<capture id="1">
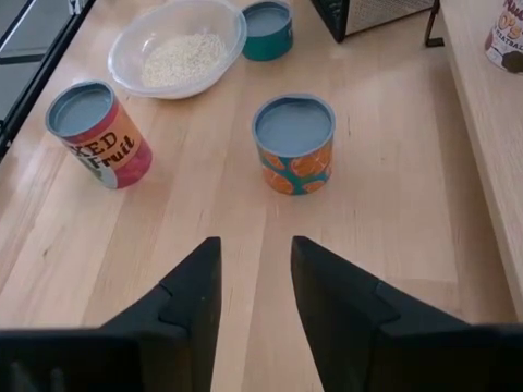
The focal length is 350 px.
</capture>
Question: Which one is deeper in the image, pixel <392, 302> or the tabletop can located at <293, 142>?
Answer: the tabletop can located at <293, 142>

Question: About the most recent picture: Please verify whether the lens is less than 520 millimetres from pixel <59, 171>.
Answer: yep

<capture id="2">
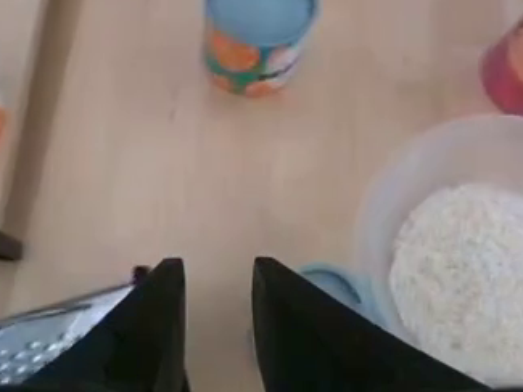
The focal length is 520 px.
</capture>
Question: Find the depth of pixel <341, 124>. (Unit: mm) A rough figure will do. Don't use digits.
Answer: three hundred forty millimetres

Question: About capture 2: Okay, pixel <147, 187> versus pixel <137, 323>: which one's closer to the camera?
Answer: pixel <137, 323>

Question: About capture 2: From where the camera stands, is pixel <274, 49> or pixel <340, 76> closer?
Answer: pixel <274, 49>

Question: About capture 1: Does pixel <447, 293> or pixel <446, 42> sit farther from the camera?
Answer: pixel <446, 42>

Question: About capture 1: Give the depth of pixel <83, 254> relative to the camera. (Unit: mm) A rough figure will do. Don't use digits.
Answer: three hundred twelve millimetres

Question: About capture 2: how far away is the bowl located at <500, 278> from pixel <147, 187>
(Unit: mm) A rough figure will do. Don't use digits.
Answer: two hundred three millimetres

